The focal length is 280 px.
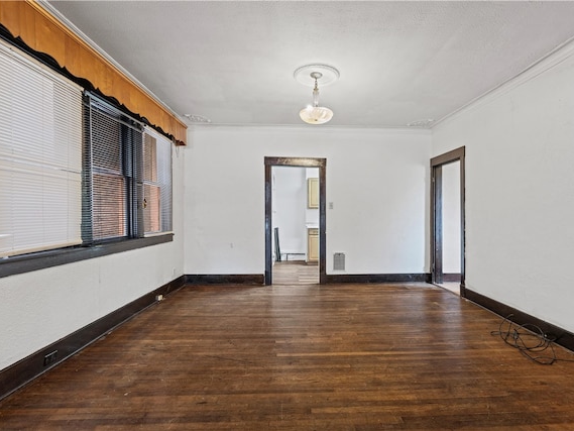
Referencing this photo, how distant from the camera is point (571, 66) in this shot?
2355 mm

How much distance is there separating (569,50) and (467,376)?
9.27 feet

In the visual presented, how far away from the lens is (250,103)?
12.3 feet

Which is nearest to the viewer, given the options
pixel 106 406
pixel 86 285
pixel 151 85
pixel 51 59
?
pixel 106 406

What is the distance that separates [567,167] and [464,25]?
155cm

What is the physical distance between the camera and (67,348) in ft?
7.85

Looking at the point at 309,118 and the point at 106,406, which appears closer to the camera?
the point at 106,406

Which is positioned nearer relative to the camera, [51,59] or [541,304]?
[51,59]

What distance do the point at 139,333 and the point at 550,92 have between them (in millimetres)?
4583

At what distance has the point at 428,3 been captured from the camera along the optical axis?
188 centimetres

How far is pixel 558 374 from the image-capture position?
2.00 m

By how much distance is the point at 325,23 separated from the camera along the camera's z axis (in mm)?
2115

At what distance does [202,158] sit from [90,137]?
2180 mm

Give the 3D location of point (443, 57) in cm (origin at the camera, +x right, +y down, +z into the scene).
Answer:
(144, -145, 254)

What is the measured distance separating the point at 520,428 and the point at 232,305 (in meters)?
2.98

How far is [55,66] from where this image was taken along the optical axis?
227 cm

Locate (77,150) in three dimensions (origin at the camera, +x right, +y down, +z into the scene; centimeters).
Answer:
(-180, -56, 255)

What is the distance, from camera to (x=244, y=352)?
244cm

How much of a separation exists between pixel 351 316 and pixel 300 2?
9.83 ft

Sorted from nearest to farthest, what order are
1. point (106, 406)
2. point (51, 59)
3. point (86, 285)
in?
point (106, 406) < point (51, 59) < point (86, 285)

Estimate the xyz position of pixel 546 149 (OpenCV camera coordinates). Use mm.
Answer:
(2490, -629, 2609)

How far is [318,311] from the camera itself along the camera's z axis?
11.3 feet
